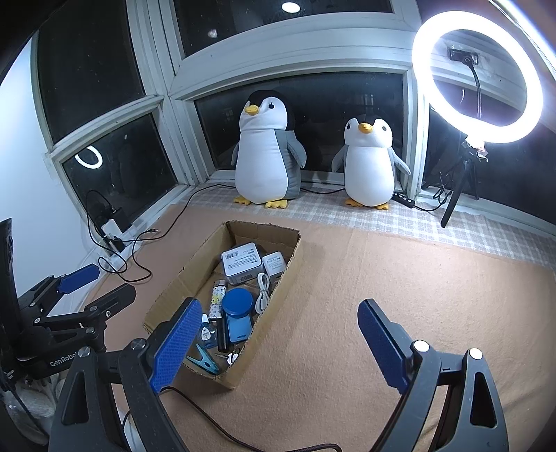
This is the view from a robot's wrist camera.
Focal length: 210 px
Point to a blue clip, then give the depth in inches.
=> x=205, y=362, 10.2 in
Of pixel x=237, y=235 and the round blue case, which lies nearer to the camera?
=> round blue case
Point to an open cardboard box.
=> x=291, y=268
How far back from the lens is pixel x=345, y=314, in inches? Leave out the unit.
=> 11.7
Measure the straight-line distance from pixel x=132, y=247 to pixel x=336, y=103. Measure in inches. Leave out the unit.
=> 26.2
